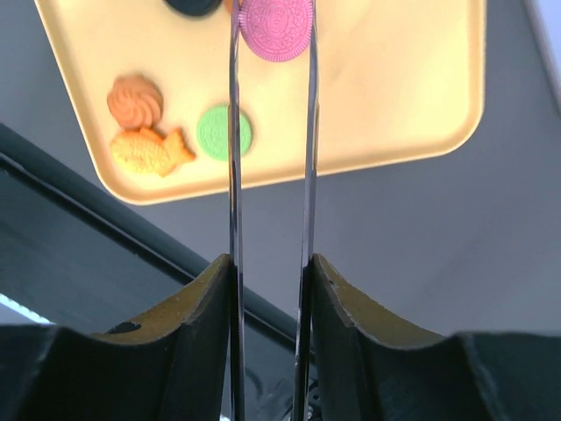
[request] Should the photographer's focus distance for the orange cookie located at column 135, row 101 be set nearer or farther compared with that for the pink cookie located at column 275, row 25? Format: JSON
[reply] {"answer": "farther"}
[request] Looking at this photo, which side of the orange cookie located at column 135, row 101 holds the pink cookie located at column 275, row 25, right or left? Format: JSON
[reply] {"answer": "right"}
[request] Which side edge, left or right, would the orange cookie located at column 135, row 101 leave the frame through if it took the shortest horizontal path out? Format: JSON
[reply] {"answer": "left"}
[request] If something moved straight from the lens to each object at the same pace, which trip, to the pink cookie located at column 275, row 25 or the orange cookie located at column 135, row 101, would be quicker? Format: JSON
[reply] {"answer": "the pink cookie"}
